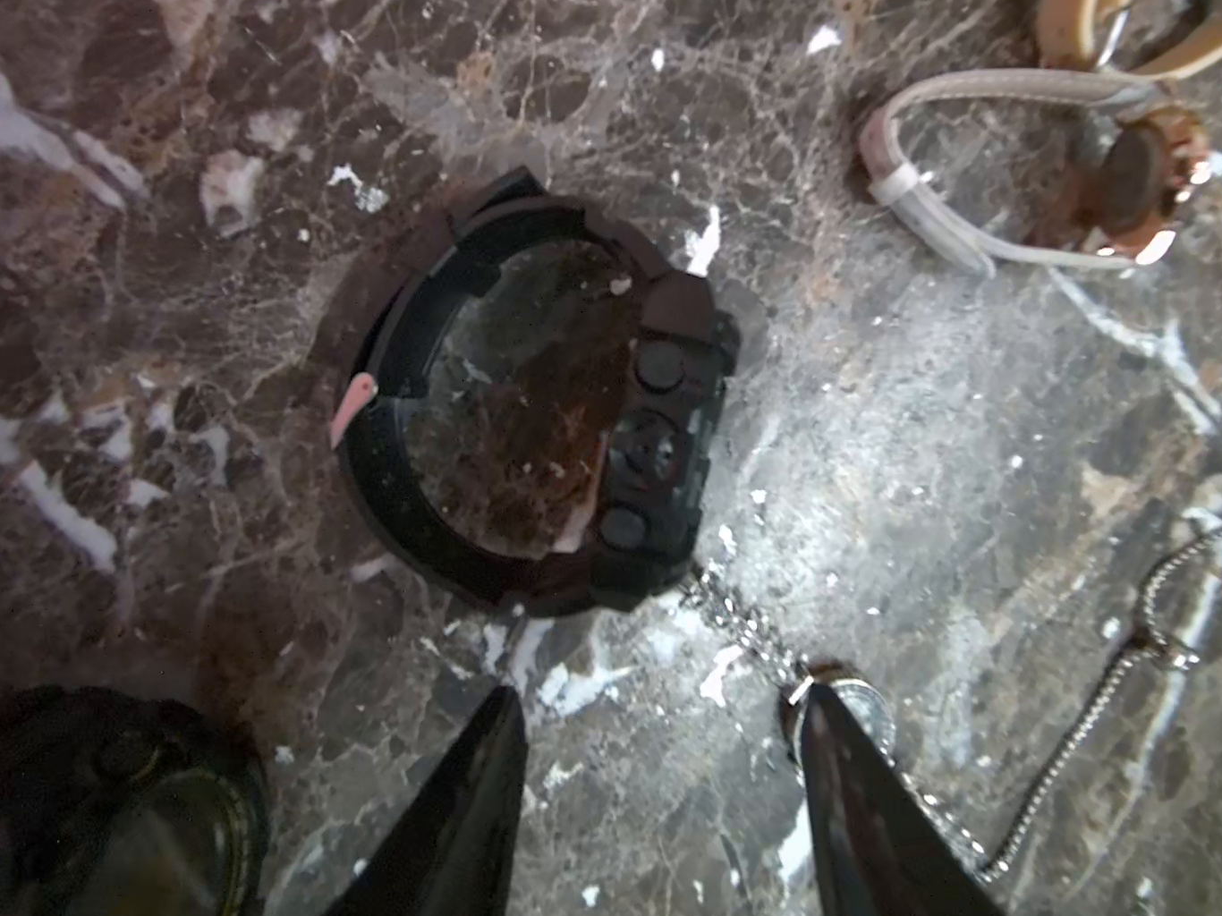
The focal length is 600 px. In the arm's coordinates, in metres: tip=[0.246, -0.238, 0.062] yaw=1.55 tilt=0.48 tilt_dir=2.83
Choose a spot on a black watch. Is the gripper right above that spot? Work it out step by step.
Black watch: at (383, 375)
Where the gripper would land: (628, 598)
Offset right in the picture ≈ -0.050 m
Offset up in the picture ≈ 0.051 m
Picture right, in the arm's axes = (cos(yaw), sin(yaw)) = (cos(1.55), sin(1.55)) = (0.021, 1.000)
Picture up, in the arm's axes = (-sin(yaw), cos(yaw)) = (-1.000, 0.021)
Move = offset right · picture right + offset up · picture up = -0.050 · (0.021, 1.000) + 0.051 · (-1.000, 0.021) = (-0.052, -0.049) m
Goal = tip + move = (0.246, -0.238) + (-0.052, -0.049) = (0.194, -0.287) m
Distance to move = √((-0.052)² + (-0.049)²) = 0.071 m
Lined up (within 0.02 m)? 0.071 ≥ 0.02, so no
